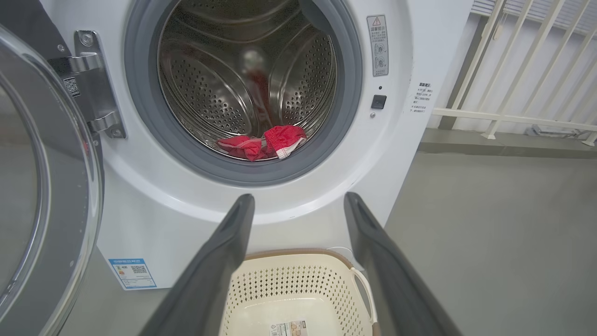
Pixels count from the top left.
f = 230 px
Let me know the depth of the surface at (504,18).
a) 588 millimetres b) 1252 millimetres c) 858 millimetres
b
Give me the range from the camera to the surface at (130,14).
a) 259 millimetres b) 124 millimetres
a
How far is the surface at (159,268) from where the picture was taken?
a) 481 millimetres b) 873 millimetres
a
